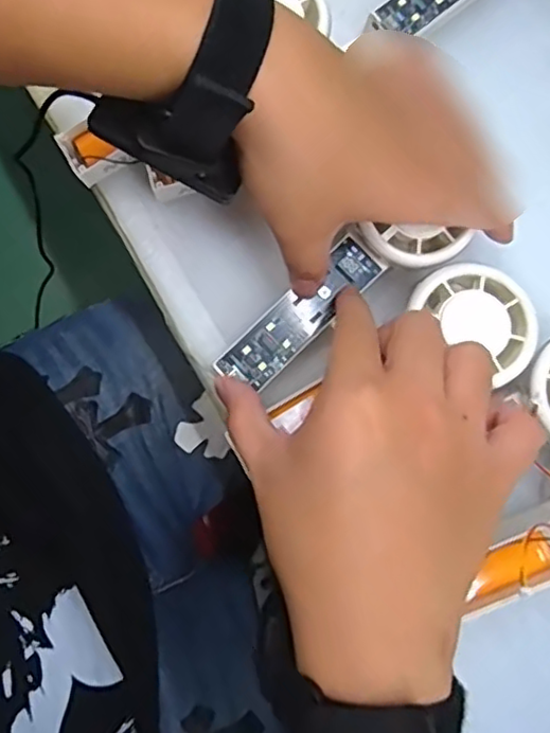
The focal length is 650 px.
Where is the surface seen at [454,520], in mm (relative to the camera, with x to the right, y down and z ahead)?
(61, 52, 246)

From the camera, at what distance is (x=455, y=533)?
0.810 feet

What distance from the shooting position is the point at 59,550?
44.4cm

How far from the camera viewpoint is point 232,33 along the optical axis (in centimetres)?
20.2

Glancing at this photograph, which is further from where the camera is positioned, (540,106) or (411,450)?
(540,106)

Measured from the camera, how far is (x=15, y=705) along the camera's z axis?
1.083 ft

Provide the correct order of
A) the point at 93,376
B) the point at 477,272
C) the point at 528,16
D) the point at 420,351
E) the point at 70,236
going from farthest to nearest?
the point at 70,236, the point at 93,376, the point at 528,16, the point at 477,272, the point at 420,351

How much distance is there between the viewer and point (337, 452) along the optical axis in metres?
0.25

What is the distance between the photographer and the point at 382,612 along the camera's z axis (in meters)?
0.24

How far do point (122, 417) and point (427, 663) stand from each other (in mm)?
297

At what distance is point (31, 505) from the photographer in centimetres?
43.7

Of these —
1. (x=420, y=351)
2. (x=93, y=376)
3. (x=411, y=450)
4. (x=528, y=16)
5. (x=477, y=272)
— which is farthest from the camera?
(x=93, y=376)

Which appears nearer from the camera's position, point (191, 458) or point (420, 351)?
point (420, 351)

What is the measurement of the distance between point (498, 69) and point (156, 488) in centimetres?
36.6

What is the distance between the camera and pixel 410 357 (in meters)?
0.27

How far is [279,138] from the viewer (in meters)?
0.23

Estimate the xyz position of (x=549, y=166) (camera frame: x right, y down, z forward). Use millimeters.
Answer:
(165, -123, 404)

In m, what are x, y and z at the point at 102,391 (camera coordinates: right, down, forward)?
(-0.130, 0.018, 0.483)

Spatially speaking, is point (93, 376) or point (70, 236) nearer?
point (93, 376)

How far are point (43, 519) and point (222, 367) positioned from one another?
20.4cm

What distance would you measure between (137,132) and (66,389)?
279 millimetres

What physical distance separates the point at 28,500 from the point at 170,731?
0.20 metres

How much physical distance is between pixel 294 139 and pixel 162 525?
342 millimetres
